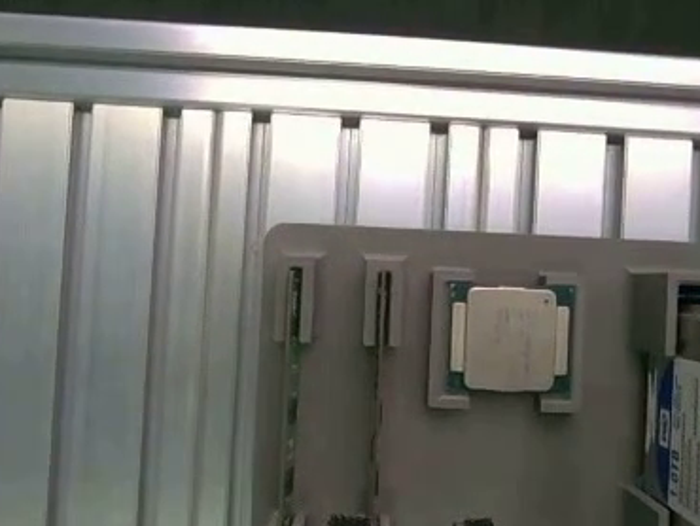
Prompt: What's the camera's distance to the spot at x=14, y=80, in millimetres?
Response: approximately 334 mm

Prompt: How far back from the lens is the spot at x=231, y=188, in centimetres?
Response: approximately 33.3 cm

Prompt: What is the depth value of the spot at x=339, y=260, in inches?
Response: approximately 12.8 in

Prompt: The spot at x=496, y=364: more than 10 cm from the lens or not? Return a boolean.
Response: true

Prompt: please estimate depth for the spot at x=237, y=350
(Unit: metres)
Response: approximately 0.331 m

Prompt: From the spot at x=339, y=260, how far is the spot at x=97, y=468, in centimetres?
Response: approximately 14.0 cm

